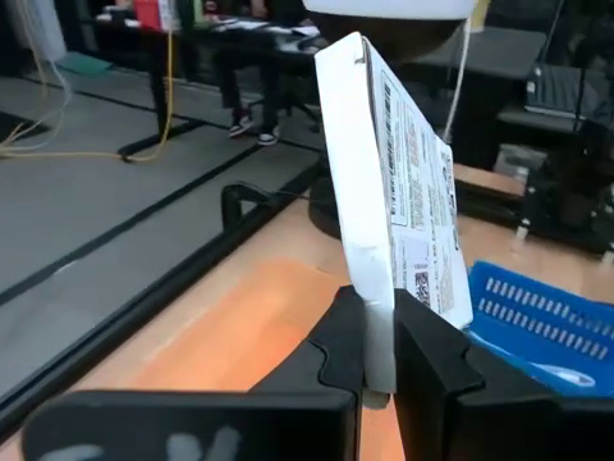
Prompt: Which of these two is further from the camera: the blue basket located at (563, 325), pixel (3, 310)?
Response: pixel (3, 310)

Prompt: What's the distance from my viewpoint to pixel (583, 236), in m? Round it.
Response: about 0.52 metres

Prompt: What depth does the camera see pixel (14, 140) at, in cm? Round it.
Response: about 292 centimetres

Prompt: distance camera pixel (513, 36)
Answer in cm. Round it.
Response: about 110 centimetres

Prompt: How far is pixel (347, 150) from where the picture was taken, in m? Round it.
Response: about 0.10 metres

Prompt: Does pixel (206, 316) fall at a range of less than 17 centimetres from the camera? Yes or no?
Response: no

